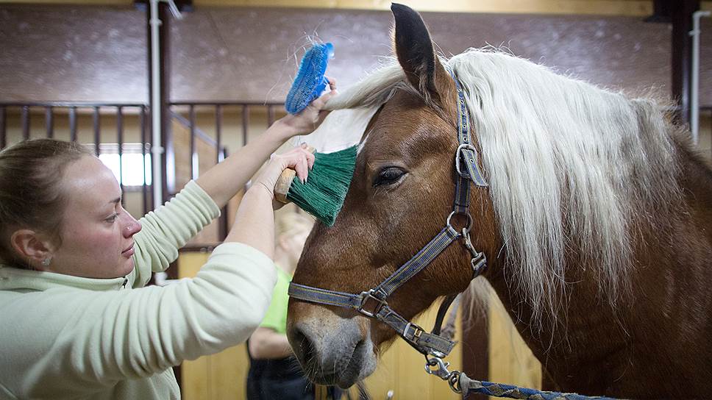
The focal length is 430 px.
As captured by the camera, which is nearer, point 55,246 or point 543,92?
point 55,246

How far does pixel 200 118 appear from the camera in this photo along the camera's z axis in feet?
23.1

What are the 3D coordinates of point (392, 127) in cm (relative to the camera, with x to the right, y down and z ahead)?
(8, -17, 99)

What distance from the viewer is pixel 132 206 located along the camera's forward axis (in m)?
7.42

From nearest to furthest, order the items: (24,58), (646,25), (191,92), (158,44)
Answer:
1. (158,44)
2. (646,25)
3. (24,58)
4. (191,92)

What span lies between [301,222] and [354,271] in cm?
107

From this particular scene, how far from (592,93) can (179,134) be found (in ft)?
17.5

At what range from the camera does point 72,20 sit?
3.18 meters

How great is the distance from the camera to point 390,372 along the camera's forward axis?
2.68 metres

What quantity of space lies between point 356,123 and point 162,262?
25.7 inches

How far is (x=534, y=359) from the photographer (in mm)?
1966

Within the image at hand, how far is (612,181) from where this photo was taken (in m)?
0.96

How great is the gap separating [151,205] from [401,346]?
1920mm

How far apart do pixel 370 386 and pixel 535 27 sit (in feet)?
9.30

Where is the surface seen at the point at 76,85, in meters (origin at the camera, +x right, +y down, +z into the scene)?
(-3.25, -1.33, 4.97)

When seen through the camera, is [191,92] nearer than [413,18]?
No

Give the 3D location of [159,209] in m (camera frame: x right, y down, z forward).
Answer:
(-0.55, 0.03, 1.21)

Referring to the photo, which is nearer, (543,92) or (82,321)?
(82,321)

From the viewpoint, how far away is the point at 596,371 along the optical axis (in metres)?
1.01

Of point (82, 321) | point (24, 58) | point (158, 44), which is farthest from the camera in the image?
point (24, 58)

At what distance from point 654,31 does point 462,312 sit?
271 cm

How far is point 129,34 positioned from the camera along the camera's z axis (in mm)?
3412

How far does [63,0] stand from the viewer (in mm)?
2521
